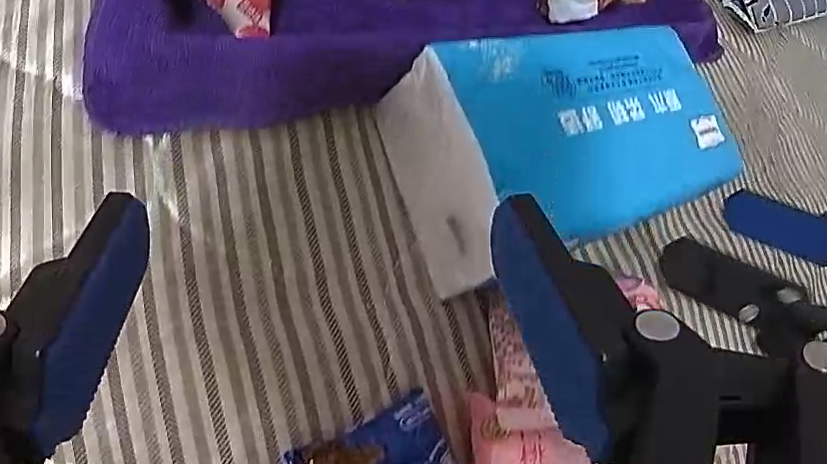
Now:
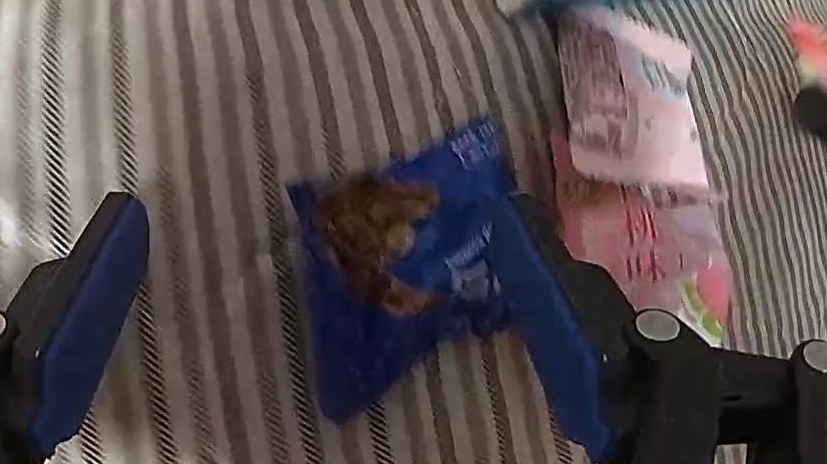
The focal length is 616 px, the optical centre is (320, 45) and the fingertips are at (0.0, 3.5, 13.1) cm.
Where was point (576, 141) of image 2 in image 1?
[500, 403]
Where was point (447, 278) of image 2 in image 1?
out of view
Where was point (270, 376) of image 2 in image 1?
out of view
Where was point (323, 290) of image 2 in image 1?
out of view
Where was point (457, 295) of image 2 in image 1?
out of view
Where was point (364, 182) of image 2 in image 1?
[331, 445]
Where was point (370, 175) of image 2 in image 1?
[336, 438]
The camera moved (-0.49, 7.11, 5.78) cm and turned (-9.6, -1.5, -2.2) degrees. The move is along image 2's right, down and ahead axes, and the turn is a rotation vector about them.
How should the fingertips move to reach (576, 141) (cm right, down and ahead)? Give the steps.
Same point in image 1: (500, 403)
Lens distortion: too large to triangulate
Depth: about 14.3 cm
Right of the camera: about 6.4 cm
Down from the camera: about 2.4 cm
Offset = (right, down, depth) - fingertips = (6.4, 2.4, 14.3) - (0.0, 3.5, 13.1) = (6.4, -1.1, 1.2) cm
Between the fingers? no
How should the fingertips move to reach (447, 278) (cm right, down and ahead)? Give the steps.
Same point in image 1: out of view, so can't triangulate
Depth: about 12.4 cm
Right of the camera: about 2.7 cm
Down from the camera: about 5.0 cm
Offset = (right, down, depth) - fingertips = (2.7, 5.0, 12.4) - (0.0, 3.5, 13.1) = (2.7, 1.5, -0.7) cm
Between the fingers? maybe
